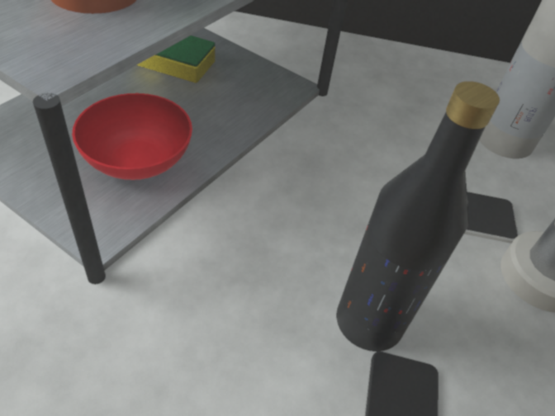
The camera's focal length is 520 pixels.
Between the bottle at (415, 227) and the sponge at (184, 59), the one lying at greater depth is the sponge.
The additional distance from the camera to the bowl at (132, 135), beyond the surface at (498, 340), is 13 cm.
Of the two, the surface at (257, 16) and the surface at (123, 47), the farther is the surface at (257, 16).
